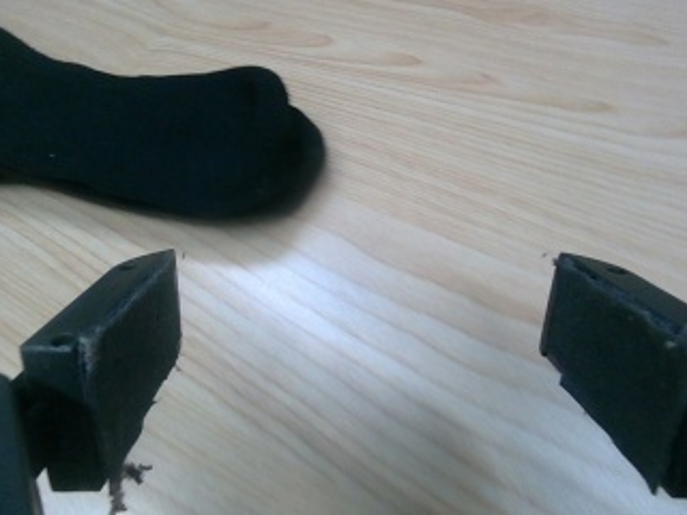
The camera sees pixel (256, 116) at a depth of 175 mm.
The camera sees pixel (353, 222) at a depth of 170 mm.
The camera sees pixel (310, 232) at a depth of 169 mm.
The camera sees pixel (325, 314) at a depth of 149 mm.
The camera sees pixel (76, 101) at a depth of 201 mm.
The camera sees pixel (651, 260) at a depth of 154 mm.
